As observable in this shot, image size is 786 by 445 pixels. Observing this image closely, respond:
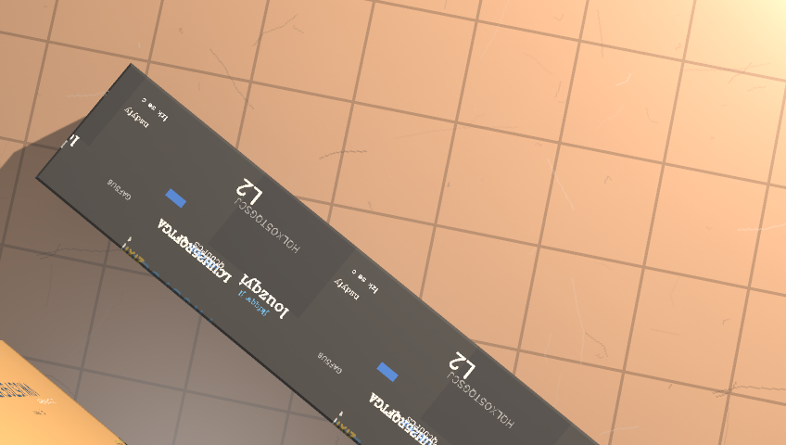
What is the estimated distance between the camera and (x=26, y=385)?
50.5cm

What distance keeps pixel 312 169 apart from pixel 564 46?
0.289ft

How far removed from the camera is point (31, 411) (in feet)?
1.558

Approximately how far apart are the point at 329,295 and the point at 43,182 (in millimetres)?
91

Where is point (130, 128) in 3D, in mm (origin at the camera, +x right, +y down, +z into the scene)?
(-77, -28, 515)

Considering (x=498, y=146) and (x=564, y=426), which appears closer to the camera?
(x=564, y=426)

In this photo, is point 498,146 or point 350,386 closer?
point 350,386

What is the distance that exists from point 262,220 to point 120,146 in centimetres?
4.8

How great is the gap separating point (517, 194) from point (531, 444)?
85 millimetres

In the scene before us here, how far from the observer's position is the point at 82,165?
1.688 feet

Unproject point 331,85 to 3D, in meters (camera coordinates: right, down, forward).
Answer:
(-0.019, -0.043, 0.551)

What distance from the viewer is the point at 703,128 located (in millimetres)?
547

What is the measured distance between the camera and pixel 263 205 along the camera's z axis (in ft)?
1.679

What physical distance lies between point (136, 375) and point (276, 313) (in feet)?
0.204

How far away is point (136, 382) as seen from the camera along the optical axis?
1.787 ft

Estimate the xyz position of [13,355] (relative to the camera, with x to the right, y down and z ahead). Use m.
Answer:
(-0.116, 0.041, 0.535)

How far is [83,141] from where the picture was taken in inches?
20.28

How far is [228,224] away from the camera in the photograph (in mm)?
512

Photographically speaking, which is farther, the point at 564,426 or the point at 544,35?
the point at 544,35

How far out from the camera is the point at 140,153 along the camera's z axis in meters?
0.514

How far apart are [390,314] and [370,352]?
1.3cm
